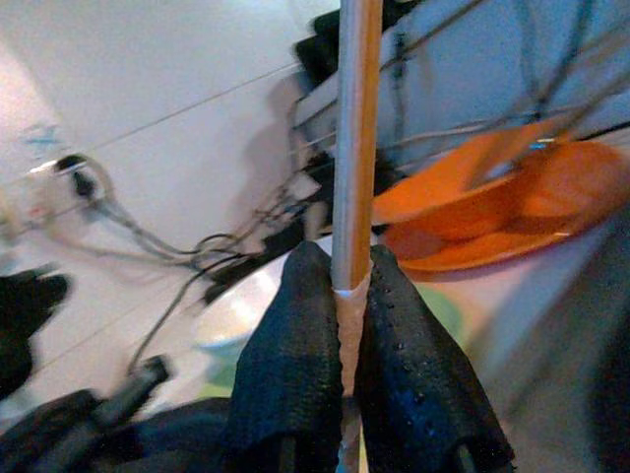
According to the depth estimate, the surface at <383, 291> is 7 cm from the camera.
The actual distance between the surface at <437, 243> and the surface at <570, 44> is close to 24 cm.
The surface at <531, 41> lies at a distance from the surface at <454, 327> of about 34 cm.
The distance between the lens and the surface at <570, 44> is 38 cm.
